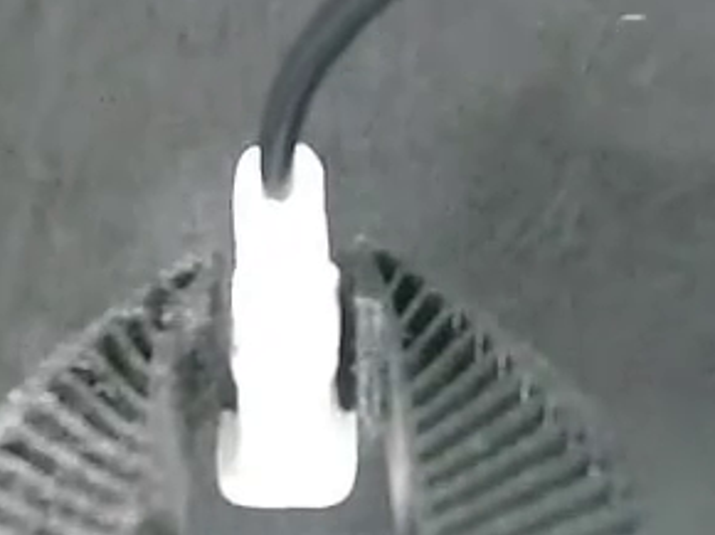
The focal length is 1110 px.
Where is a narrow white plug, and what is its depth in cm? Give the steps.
Location: (284, 351)
Opposite edges: (230, 327), (341, 327)
Apparent size = 341 - 230 = 111 px
Physical size ≈ 1.2 cm
Distance = focal length · physical size / apparent size = 1110 · 1.2 / 111 = 12.0 cm
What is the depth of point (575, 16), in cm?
16.8
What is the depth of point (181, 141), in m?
0.166
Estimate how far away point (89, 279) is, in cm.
16.5
